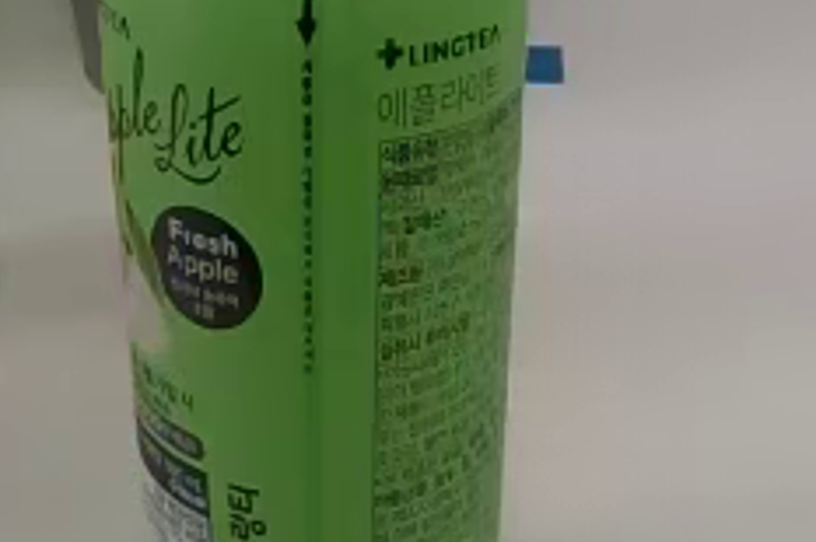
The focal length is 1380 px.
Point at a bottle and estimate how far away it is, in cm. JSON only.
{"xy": [309, 29], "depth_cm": 17.3}
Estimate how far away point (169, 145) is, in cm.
18.5
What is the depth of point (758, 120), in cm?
52.0
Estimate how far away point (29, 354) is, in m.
0.372
